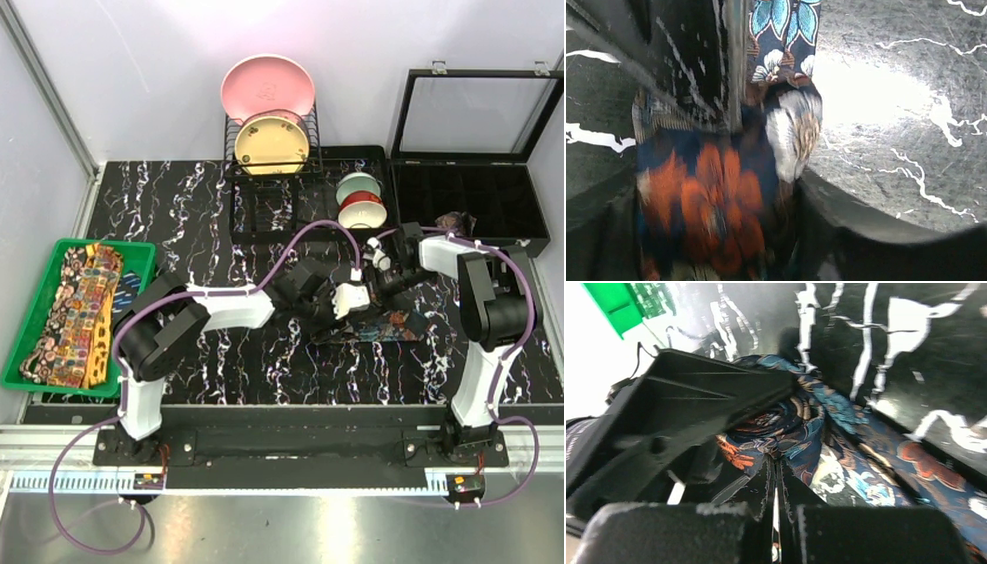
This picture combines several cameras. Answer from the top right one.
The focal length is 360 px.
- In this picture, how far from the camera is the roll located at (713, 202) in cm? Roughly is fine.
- 10 cm.
